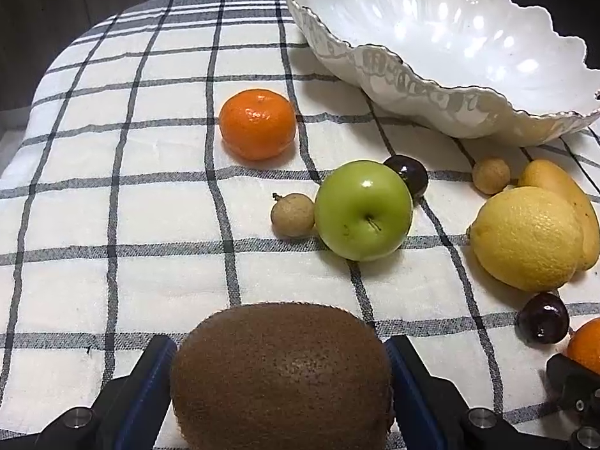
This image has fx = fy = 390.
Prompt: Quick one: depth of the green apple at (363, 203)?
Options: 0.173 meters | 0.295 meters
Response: 0.173 meters

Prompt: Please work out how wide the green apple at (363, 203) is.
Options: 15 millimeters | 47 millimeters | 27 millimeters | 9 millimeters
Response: 47 millimeters

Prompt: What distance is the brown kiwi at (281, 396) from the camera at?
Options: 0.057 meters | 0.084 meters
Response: 0.084 meters

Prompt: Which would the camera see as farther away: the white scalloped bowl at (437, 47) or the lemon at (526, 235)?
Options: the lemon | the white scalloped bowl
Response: the white scalloped bowl

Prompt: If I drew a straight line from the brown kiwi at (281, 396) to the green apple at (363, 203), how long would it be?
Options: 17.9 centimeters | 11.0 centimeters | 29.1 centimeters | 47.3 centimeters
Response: 11.0 centimeters

